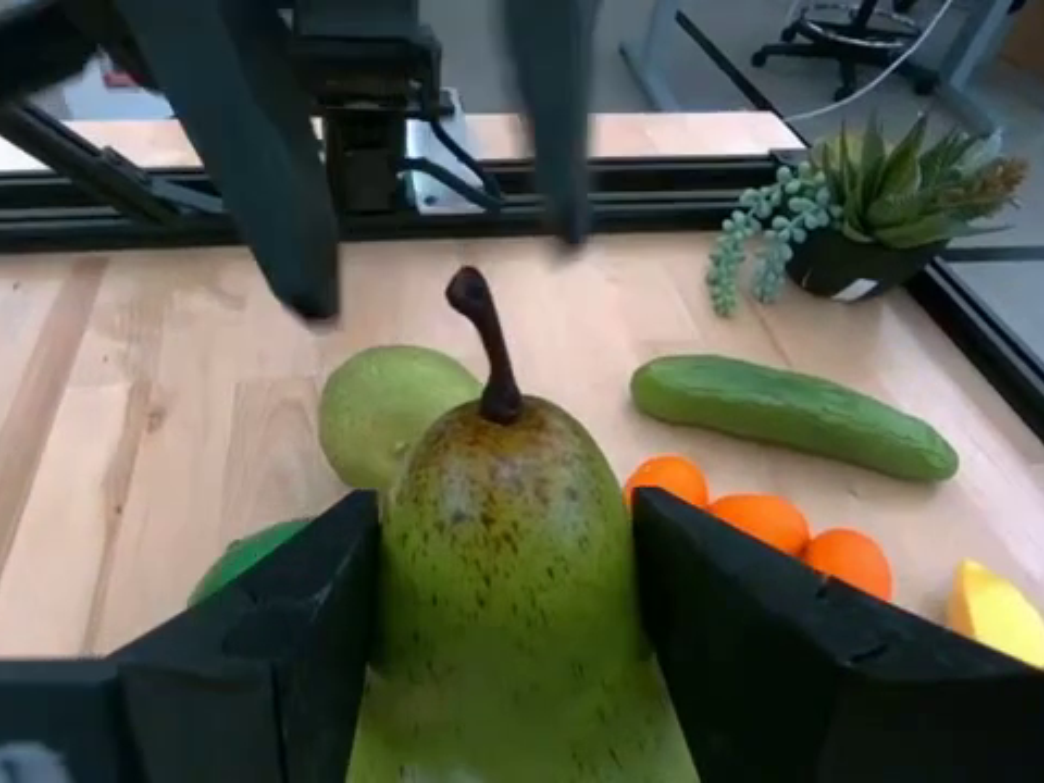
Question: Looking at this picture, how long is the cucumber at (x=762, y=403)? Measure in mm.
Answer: 161

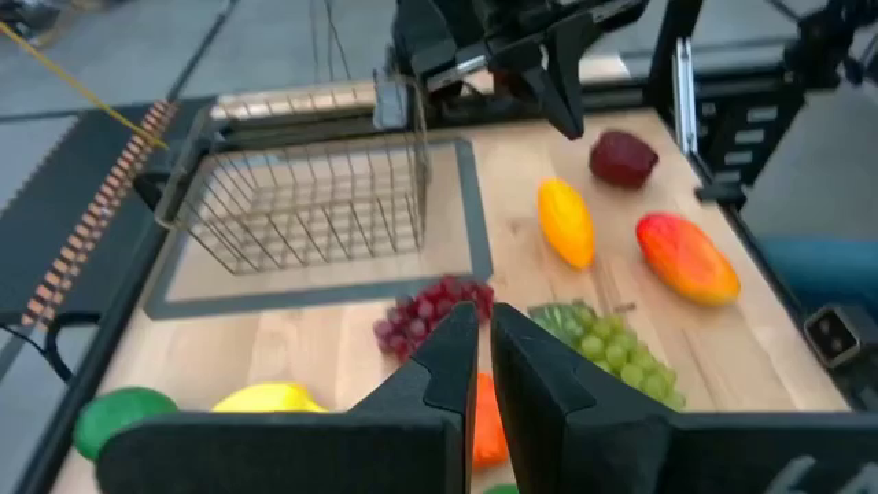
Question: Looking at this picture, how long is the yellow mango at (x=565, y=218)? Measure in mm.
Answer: 108

